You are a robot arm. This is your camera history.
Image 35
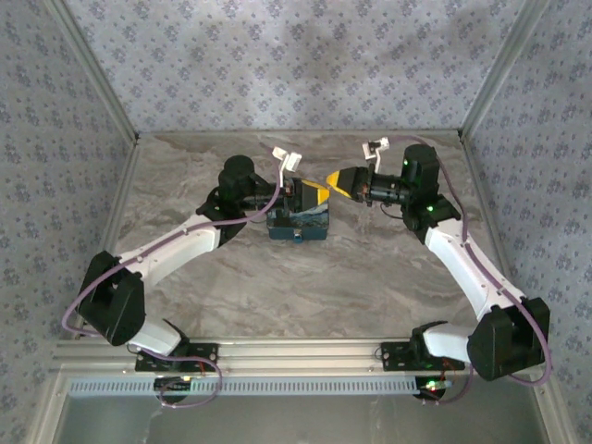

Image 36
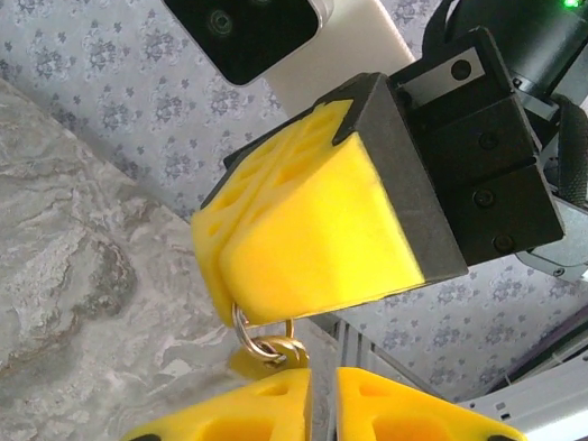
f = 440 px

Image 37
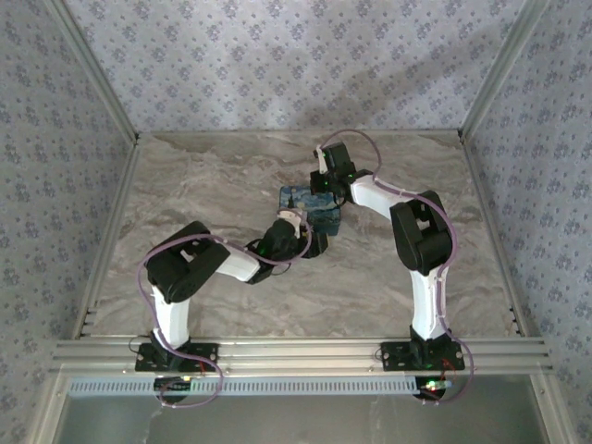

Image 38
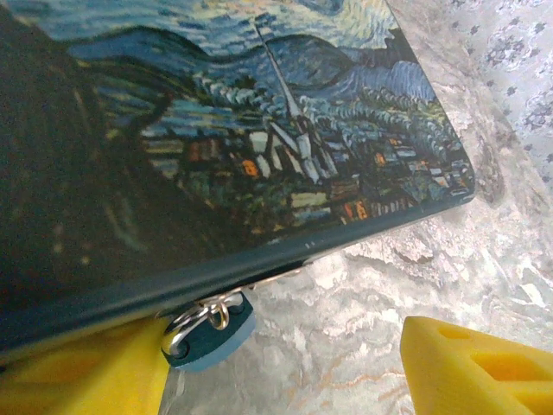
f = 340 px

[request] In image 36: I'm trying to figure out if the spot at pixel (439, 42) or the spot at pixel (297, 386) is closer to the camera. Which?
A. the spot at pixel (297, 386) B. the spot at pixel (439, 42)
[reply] A. the spot at pixel (297, 386)
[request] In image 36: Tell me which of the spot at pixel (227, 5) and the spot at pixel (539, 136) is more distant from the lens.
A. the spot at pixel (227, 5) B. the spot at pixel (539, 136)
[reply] B. the spot at pixel (539, 136)
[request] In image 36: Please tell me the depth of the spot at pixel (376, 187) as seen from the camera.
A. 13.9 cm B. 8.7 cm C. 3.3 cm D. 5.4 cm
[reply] B. 8.7 cm
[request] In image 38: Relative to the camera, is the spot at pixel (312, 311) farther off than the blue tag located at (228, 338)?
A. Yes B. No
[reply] A. Yes
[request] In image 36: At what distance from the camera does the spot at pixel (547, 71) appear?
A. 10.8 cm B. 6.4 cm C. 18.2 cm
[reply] C. 18.2 cm
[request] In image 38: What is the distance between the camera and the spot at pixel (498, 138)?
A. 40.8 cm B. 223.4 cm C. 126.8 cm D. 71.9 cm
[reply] A. 40.8 cm
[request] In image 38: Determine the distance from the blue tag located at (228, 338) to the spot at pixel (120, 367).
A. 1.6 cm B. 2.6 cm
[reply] B. 2.6 cm
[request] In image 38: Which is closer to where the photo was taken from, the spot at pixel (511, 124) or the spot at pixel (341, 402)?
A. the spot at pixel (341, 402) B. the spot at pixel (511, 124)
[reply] A. the spot at pixel (341, 402)
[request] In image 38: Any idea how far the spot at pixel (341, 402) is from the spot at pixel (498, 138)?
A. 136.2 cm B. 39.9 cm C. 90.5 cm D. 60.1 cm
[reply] B. 39.9 cm
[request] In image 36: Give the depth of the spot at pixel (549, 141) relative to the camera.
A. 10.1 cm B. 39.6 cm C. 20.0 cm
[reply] C. 20.0 cm
